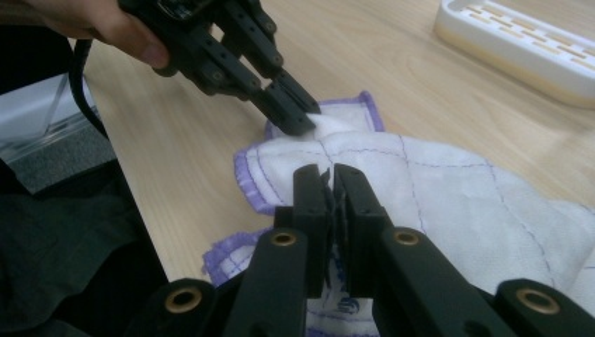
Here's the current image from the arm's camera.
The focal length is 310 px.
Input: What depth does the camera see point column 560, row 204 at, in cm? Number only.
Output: 17.2
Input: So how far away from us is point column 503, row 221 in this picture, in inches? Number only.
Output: 5.5
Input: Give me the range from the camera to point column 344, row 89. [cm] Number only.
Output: 25.9
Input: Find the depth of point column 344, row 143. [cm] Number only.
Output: 16.7
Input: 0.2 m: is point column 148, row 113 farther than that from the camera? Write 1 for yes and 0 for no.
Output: 1
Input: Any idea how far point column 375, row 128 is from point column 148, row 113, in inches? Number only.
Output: 7.3
